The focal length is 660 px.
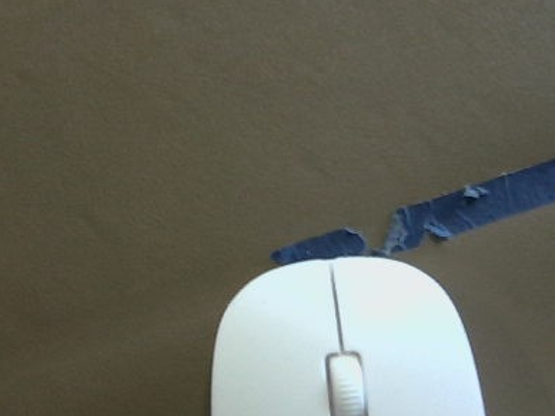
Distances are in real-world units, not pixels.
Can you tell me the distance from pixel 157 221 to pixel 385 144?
5.7 cm

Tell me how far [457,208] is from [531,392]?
0.153 ft

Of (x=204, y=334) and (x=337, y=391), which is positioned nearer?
(x=337, y=391)

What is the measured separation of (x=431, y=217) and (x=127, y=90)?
3.09 inches

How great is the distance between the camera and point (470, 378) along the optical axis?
5.36 inches

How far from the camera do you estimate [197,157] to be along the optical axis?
0.519 ft

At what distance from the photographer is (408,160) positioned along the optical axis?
0.158m

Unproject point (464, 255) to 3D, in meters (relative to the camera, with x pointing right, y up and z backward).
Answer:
(0.044, -0.011, -0.157)

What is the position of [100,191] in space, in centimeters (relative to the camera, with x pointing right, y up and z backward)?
(-4.2, 0.4, -15.8)

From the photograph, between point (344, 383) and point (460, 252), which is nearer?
point (344, 383)

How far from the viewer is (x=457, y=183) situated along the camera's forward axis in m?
0.157

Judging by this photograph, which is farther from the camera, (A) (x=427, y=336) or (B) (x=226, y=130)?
(B) (x=226, y=130)

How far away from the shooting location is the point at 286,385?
13.5 centimetres

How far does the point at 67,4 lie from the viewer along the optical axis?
16.0cm

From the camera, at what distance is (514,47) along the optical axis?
0.159 meters

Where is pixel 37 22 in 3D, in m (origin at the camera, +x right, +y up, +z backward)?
(-0.057, 0.045, -0.160)

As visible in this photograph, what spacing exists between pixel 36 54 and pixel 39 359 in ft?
0.237

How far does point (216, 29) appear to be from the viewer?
159 mm

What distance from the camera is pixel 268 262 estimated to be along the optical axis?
0.515ft

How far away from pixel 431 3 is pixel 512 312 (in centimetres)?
7.7

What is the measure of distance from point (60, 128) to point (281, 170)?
0.053 m
